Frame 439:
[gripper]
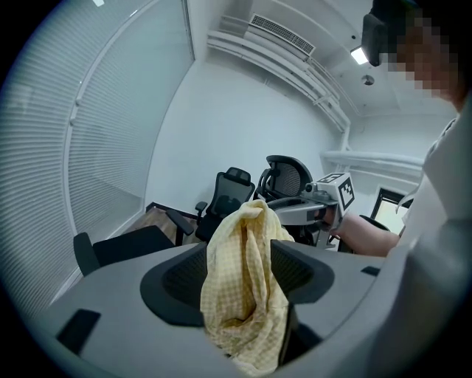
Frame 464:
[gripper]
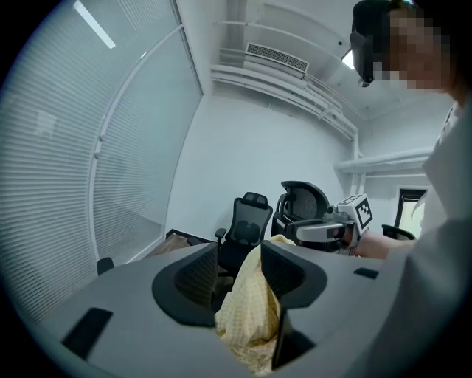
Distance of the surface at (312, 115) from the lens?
183cm
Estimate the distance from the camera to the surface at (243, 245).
130cm
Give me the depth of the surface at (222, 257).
95cm
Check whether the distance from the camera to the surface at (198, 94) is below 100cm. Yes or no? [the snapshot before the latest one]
no
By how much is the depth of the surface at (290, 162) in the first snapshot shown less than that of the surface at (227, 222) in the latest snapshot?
134cm
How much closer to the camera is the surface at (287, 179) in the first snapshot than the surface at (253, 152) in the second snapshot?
132cm
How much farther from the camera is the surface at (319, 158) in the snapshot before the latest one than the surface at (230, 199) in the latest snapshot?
28cm
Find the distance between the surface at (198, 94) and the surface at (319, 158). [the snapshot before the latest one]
250cm
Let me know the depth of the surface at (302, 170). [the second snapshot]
180cm
